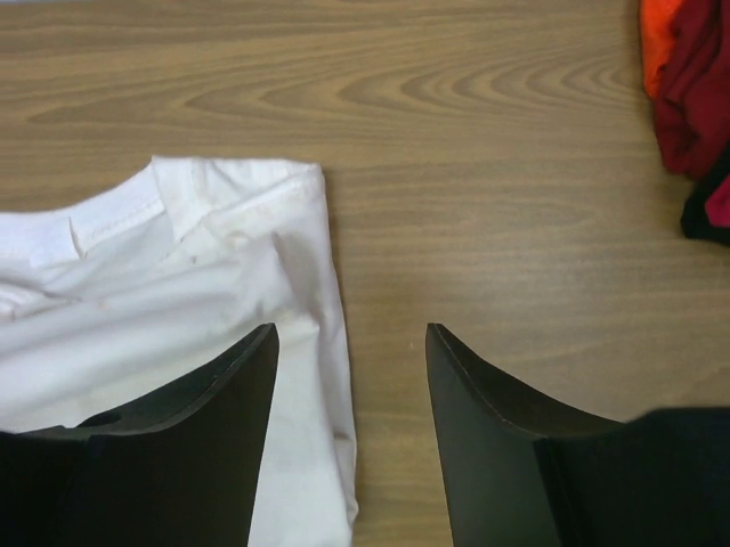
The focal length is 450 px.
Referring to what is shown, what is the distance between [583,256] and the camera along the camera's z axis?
251mm

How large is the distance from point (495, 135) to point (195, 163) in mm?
170

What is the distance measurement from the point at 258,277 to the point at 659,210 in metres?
0.22

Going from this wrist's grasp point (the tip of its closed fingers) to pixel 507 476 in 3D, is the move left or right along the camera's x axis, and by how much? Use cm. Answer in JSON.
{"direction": "right", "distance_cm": 2.6}

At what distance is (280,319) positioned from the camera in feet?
0.71

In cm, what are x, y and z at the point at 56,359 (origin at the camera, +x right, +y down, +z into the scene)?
(-14.9, 4.0, 21.1)

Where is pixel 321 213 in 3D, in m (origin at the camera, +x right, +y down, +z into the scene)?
(-0.025, -0.033, 0.238)

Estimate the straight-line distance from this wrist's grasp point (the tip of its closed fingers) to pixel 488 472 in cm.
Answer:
8.1

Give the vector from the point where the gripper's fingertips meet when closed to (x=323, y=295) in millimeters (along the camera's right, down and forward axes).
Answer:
(-18, -9, 96)

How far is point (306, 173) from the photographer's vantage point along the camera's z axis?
0.23 metres

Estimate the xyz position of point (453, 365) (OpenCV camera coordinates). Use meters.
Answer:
(0.020, 0.021, 0.105)

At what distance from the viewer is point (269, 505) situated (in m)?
0.22

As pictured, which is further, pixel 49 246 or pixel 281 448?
pixel 49 246

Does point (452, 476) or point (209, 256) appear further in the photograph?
point (209, 256)

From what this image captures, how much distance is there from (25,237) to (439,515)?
0.971 feet

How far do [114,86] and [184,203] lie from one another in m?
0.09

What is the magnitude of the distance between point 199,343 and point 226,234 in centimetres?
7.0

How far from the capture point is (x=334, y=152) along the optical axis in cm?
25.8

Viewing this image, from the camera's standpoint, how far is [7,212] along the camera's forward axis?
269 millimetres

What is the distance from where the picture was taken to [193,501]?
0.260 ft

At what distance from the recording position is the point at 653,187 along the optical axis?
24.8 centimetres

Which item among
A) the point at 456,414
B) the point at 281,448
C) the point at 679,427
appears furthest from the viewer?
the point at 281,448

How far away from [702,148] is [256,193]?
23.3 centimetres

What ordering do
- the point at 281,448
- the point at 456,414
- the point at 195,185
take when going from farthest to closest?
the point at 195,185, the point at 281,448, the point at 456,414

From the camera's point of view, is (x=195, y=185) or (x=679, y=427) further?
(x=195, y=185)

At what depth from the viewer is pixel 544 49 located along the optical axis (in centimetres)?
25.0

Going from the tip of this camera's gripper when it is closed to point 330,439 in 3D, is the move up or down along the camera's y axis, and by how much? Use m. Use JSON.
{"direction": "down", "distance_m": 0.063}
